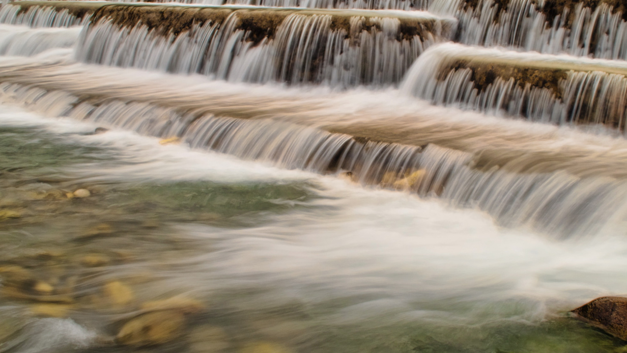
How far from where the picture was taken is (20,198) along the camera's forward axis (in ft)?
16.0

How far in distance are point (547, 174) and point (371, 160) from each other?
4.63ft

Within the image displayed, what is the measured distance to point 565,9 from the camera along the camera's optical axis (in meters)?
7.32

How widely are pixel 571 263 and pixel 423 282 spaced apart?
35.8 inches

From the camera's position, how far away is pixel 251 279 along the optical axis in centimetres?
368

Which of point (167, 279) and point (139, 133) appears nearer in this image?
point (167, 279)

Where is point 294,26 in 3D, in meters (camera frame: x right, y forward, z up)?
(-0.22, 8.06, 1.80)

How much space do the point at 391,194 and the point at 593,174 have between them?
143 cm

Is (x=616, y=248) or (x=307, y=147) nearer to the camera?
(x=616, y=248)

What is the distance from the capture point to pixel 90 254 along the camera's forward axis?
390 cm

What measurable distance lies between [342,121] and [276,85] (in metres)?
2.00

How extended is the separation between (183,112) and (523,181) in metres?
3.74

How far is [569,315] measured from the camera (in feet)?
10.2

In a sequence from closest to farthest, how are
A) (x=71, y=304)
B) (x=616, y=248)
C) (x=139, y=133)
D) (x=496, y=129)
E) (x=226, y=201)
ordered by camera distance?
(x=71, y=304) → (x=616, y=248) → (x=226, y=201) → (x=496, y=129) → (x=139, y=133)

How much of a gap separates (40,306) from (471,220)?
2.73 metres

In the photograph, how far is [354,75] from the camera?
761cm

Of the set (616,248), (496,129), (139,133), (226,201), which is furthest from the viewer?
(139,133)

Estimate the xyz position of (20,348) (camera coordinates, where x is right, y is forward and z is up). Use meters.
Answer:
(-1.28, 2.90, -0.75)

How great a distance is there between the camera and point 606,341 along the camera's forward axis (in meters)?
2.86

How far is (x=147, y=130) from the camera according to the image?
22.6 feet

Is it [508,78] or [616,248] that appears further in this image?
[508,78]

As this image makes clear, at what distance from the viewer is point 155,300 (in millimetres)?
3360

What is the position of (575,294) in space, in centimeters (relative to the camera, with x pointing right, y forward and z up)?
(136, 337, -61)
